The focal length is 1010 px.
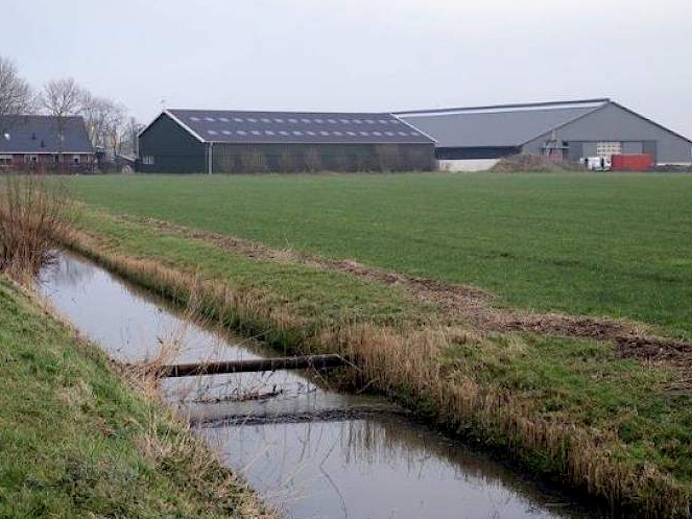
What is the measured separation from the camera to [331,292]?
60.5ft

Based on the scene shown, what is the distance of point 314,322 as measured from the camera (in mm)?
16337

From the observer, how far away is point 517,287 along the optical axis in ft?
60.7

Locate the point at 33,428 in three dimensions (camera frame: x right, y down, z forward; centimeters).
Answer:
(-269, 146, 862)

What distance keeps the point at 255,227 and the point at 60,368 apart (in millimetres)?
22412

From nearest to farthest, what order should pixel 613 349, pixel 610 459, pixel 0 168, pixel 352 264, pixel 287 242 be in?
1. pixel 610 459
2. pixel 613 349
3. pixel 352 264
4. pixel 287 242
5. pixel 0 168

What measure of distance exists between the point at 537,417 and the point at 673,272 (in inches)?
401

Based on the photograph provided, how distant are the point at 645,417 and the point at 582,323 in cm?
430

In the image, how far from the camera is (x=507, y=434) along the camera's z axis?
1129 cm

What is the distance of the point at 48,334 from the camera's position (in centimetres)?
1370

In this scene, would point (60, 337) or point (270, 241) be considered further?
point (270, 241)

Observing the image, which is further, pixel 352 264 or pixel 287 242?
pixel 287 242

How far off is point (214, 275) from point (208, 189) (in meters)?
41.4

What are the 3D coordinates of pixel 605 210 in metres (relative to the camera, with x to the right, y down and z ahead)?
(9.98, -1.89, 39.28)

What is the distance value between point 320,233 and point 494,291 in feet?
43.5

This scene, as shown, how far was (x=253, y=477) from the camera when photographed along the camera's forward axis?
33.9ft

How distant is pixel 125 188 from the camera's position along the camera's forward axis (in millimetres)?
66333

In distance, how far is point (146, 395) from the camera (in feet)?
38.9

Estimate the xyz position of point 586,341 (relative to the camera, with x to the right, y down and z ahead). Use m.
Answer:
(3.17, 1.09, 13.52)

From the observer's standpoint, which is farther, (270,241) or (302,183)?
(302,183)

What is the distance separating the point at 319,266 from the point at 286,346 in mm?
5913

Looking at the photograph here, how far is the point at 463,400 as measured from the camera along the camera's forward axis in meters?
12.1

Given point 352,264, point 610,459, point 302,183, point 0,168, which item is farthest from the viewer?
point 302,183
